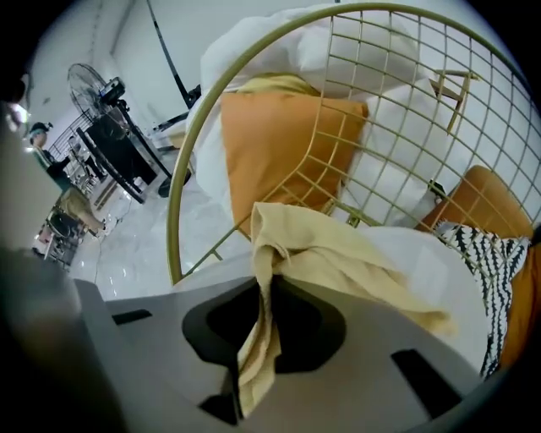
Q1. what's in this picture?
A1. A gripper's-eye view of a cloth held over a gold wire basket chair with cushions on and around it, in a bright room with a fan and a person in the background.

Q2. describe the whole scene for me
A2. The gripper is in the foreground with a piece of fabric draped between its dark fingers. Behind it is a round gold wire frame with an orange cushion, white padding and a black and white patterned fabric nearby. On the left, a person in a cap stands on a shiny pale floor near a fan and other equipment.

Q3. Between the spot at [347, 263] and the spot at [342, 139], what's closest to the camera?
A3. The spot at [347, 263]

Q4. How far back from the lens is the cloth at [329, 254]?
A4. 124 millimetres

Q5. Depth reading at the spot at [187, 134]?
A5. 109 millimetres

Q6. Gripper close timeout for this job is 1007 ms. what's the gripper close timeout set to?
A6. The gripper close timeout is 1007 ms.

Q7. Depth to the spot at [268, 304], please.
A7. 98 millimetres

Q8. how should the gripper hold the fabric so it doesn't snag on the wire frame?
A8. Grip firmly, lift clear of the wires

